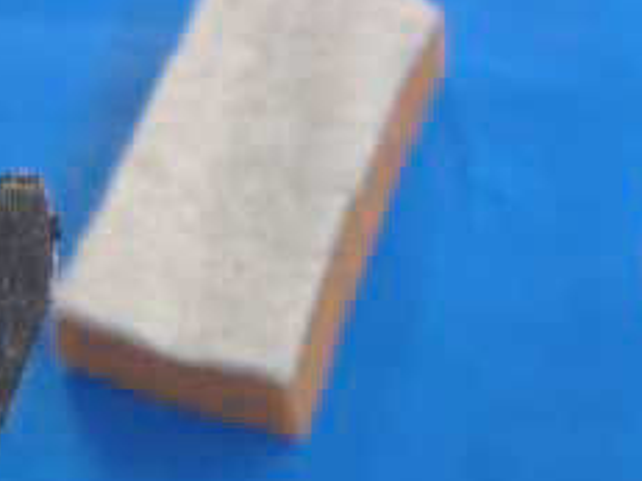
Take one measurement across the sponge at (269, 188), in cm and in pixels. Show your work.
Real size ~ 5.8 cm
Edge pixels: (131, 136), (375, 228)
Size in the image = sqrt((375 - 131)**2 + (228 - 136)**2) = 261 px
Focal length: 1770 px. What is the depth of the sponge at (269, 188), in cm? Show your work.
Depth = focal length * real size / size in the image = 1770 * 5.8 / 261 = 39.3 cm
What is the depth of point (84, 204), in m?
0.413
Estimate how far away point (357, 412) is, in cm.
38.3
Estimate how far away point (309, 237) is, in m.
0.373
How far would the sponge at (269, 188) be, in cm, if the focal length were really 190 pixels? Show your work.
Depth = focal length * real size / size in the image = 190 * 5.8 / 261 = 4.2 cm
